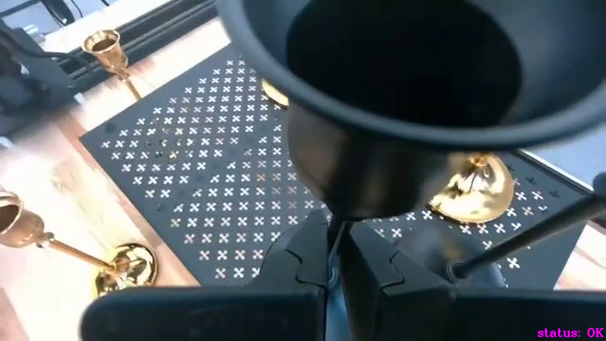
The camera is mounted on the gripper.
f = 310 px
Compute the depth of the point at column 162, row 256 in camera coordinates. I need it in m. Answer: Estimated at 0.337 meters.
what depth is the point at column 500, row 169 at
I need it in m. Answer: It's roughly 0.208 meters from the lens.
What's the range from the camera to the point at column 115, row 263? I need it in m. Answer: Approximately 0.310 meters.
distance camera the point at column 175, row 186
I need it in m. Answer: Approximately 0.222 meters.
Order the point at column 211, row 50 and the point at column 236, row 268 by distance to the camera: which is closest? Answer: That's the point at column 236, row 268.
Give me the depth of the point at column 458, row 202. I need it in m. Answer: It's about 0.200 meters away.
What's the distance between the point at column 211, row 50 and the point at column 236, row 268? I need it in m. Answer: Approximately 0.438 meters.
